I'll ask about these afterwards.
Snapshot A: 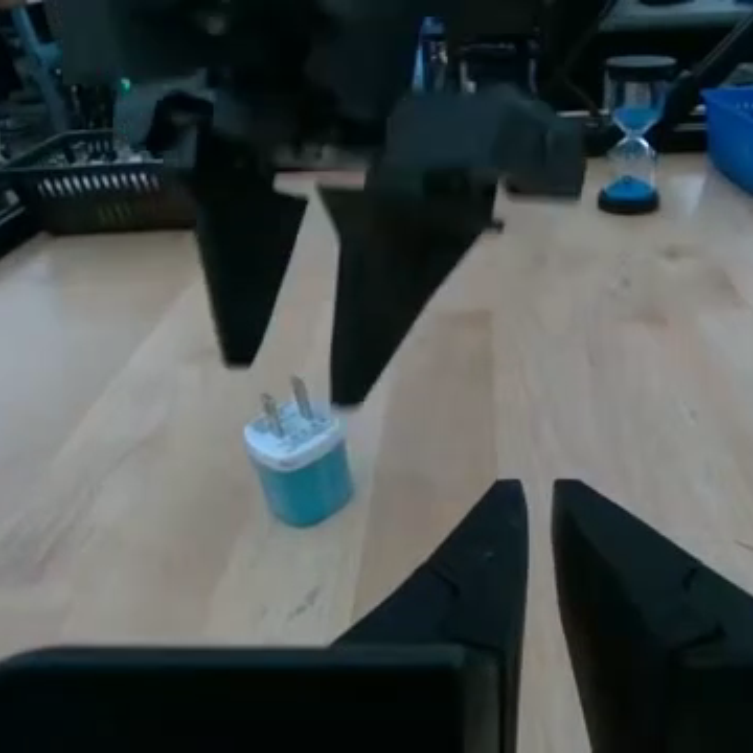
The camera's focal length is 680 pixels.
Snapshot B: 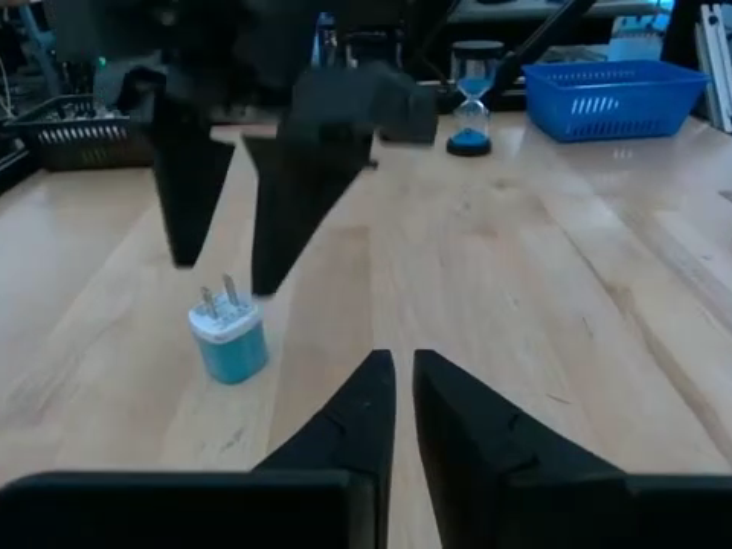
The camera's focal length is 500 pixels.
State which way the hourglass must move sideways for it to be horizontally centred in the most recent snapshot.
left
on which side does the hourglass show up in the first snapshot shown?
right
